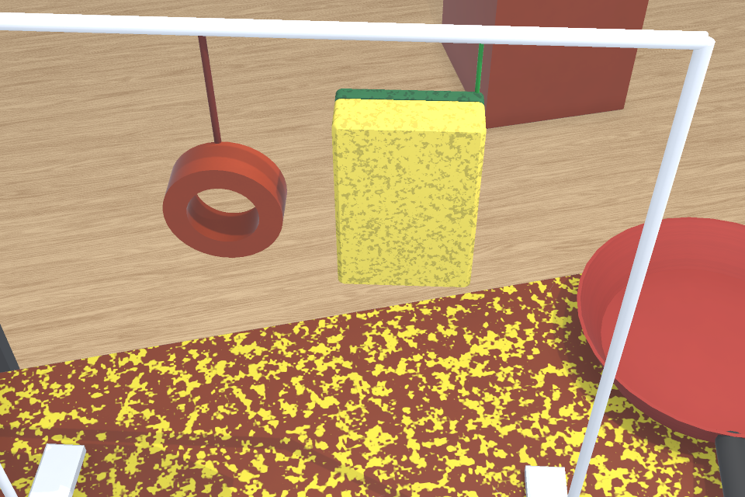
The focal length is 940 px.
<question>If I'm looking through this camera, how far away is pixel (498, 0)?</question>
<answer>7.0 feet from the camera.</answer>
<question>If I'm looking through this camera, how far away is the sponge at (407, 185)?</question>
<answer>1.3 feet from the camera.</answer>
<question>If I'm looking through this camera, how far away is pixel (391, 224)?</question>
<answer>1.3 feet from the camera.</answer>
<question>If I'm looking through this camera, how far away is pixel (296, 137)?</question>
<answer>7.8 feet from the camera.</answer>
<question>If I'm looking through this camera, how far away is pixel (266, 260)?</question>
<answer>6.8 feet from the camera.</answer>
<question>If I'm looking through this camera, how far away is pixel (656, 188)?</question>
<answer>1.3 feet from the camera.</answer>
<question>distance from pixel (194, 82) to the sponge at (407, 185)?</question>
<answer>Close to 7.4 feet.</answer>
